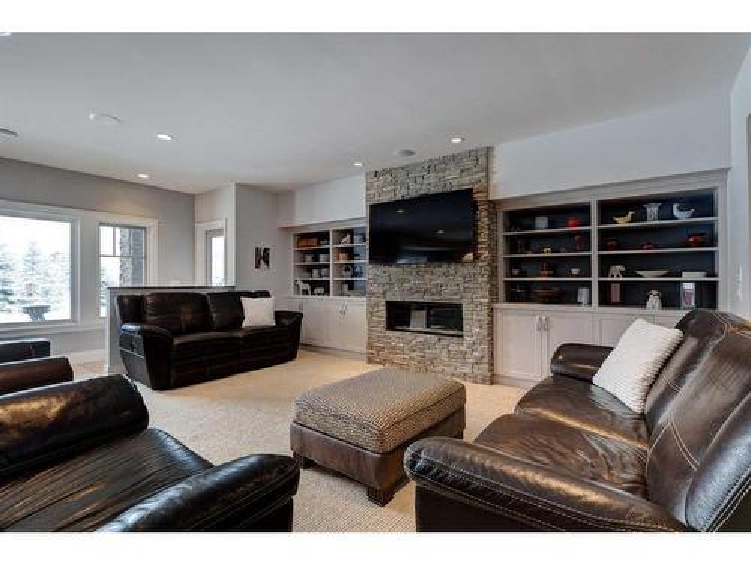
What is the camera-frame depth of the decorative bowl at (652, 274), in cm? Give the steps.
Edge pixels: (636, 273), (669, 272)
Physical span across the line of sight ≈ 30.0 cm
Apparent span = √((669 - 636)² + (273 - 272)²) = 33 px
Focal length ≈ 370 px
Distance from the camera = focal length · physical span / apparent span = 370 · 30.0 / 33 = 336.4 cm
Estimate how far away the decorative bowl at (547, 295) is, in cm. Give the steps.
Edge pixels: (531, 296), (562, 296)
Physical span across the line of sight ≈ 32.9 cm
Apparent span = 562 - 531 = 31 px
Distance from the camera = focal length · physical span / apparent span = 370 · 32.9 / 31 = 392.7 cm
